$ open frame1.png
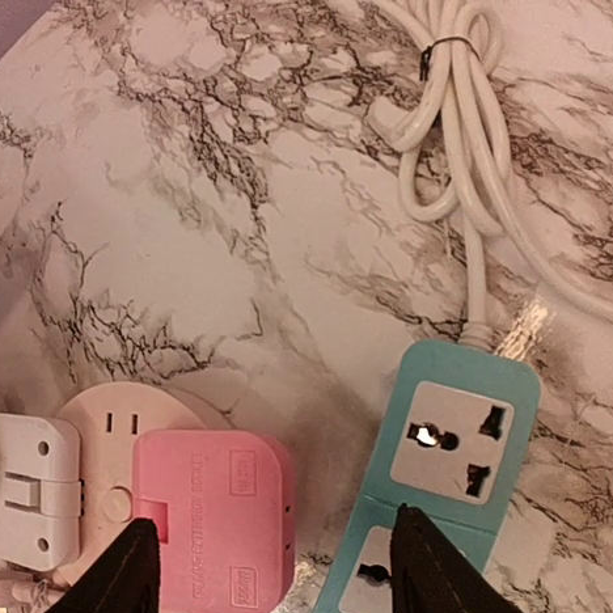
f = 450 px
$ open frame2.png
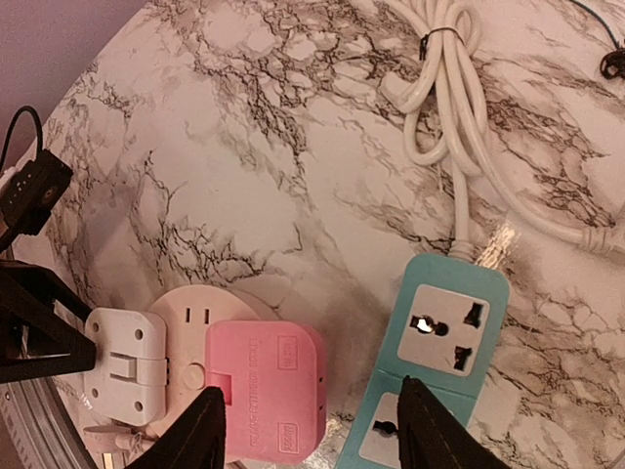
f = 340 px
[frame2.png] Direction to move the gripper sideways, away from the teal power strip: left.
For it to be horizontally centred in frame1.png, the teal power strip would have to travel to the left.
